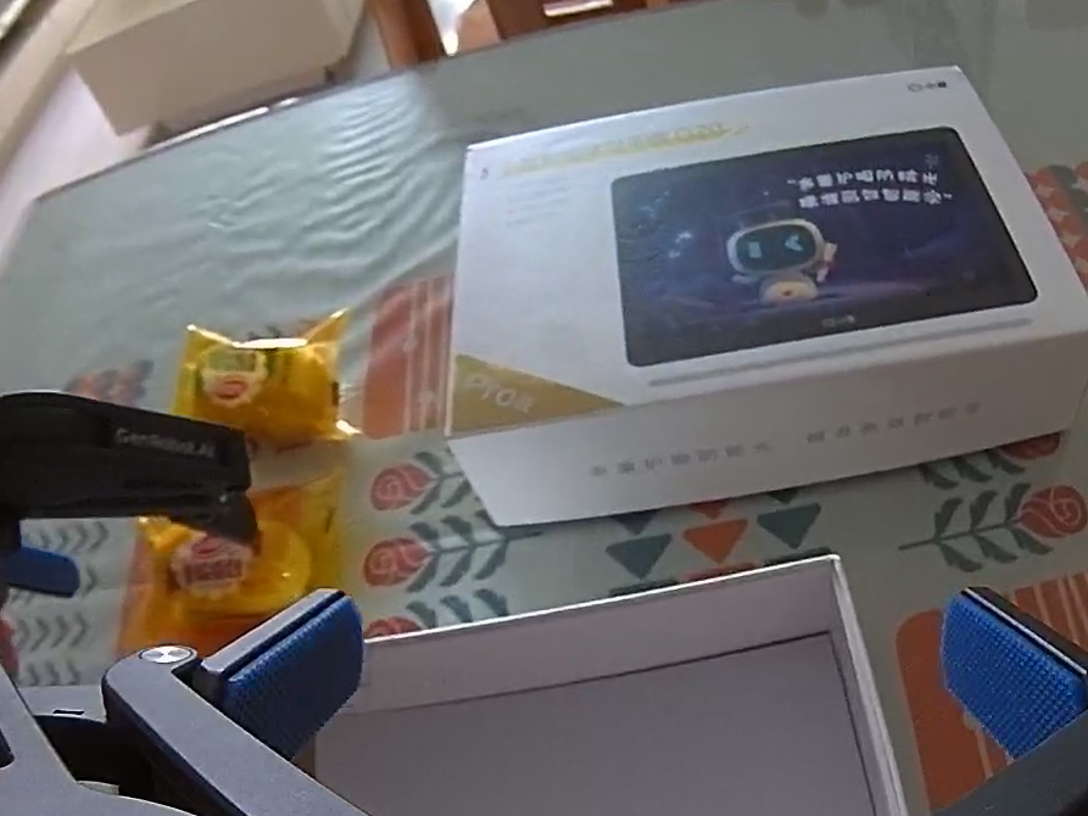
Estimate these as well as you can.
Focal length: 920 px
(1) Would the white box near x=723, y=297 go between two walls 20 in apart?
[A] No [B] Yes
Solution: B
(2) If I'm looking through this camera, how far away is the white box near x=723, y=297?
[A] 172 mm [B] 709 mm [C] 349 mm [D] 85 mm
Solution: C
